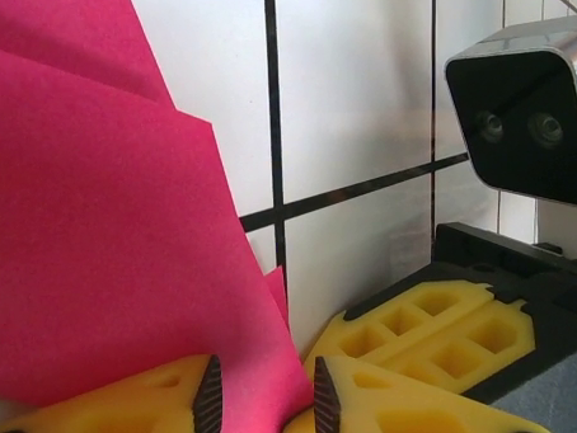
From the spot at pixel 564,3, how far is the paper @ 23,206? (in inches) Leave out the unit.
18.0
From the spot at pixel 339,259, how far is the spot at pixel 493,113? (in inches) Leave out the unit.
2.3
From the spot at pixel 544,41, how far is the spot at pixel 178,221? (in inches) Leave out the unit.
3.7
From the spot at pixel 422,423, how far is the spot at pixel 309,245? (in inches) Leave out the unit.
2.5
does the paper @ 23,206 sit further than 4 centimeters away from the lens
Yes.
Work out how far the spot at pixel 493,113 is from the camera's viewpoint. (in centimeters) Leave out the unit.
13.9
